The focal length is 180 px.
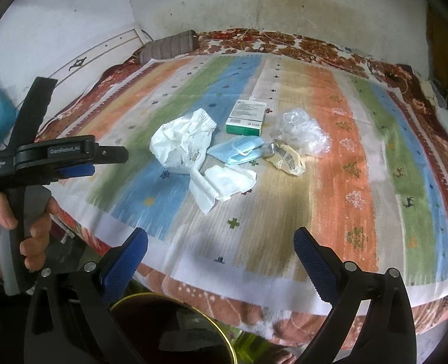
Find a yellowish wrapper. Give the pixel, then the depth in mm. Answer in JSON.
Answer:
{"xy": [287, 161], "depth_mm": 285}

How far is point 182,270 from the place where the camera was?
0.212 metres

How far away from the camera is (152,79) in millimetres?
638

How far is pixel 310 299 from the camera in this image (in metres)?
0.168

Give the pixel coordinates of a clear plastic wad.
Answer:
(302,131)

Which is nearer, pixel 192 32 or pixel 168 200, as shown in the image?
pixel 168 200

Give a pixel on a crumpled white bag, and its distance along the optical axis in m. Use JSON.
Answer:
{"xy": [181, 140], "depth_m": 0.291}

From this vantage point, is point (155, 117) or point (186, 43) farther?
point (186, 43)

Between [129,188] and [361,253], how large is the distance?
39.9 cm

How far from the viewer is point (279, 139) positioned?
12.01 inches

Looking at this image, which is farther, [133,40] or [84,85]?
[133,40]

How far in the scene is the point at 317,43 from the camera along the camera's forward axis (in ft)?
2.225

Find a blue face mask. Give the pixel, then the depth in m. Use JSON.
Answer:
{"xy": [237, 150], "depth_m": 0.291}

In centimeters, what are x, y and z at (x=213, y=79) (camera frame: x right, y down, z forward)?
(-3.6, -34.5, 54.4)

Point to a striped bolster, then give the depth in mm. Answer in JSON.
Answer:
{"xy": [169, 47], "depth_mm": 838}

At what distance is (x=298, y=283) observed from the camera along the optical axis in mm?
184

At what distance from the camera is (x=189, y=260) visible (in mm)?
218

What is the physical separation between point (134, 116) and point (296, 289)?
1.803 feet

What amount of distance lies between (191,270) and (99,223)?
0.185 metres

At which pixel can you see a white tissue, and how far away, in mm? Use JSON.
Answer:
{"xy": [222, 182], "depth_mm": 264}

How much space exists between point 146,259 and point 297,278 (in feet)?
0.672

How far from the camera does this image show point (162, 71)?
0.689 m

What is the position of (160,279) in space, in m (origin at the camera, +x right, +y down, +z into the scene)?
(-0.089, 0.137, 0.217)
